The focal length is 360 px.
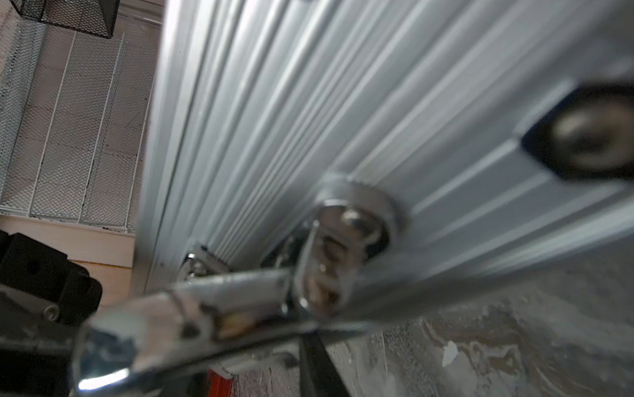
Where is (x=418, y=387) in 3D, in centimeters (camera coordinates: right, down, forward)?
(4.9, 8.8, 21.0)

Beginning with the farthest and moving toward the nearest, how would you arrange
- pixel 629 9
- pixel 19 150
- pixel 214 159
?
pixel 19 150 → pixel 214 159 → pixel 629 9

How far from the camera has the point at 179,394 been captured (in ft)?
0.24

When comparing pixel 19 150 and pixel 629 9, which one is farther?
pixel 19 150

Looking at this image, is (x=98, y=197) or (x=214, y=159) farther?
(x=98, y=197)

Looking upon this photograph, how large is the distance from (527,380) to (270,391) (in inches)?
11.33

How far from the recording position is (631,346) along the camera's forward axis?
134 millimetres

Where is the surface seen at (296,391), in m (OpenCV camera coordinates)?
(-0.022, 0.153, 0.334)

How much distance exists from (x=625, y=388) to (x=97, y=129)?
638mm

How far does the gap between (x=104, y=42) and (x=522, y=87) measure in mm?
678

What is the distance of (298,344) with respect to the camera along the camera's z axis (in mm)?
101

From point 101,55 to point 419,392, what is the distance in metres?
0.62

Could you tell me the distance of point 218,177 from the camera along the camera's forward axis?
74mm

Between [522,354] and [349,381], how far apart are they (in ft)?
0.43

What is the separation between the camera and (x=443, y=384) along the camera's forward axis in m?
0.20

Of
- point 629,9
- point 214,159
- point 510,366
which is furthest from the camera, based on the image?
point 510,366

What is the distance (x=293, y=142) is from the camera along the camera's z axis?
6.0 centimetres

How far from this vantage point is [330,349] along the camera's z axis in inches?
11.56

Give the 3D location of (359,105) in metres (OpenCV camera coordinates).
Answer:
(0.006, -0.012, 0.051)

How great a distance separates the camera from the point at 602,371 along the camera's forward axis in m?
0.14

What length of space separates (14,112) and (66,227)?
7.71 inches

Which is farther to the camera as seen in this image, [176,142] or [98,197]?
[98,197]

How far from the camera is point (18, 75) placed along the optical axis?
1.624 ft
